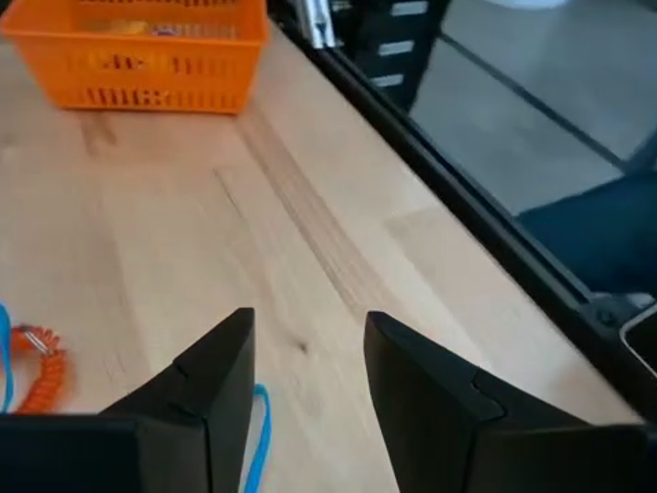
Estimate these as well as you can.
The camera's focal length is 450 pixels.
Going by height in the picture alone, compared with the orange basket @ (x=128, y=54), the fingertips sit lower.
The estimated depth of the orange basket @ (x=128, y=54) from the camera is 248 millimetres.
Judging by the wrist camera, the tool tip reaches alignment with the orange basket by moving up.
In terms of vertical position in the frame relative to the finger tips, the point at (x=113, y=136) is further up.
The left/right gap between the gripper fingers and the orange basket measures 87 millimetres to the left.
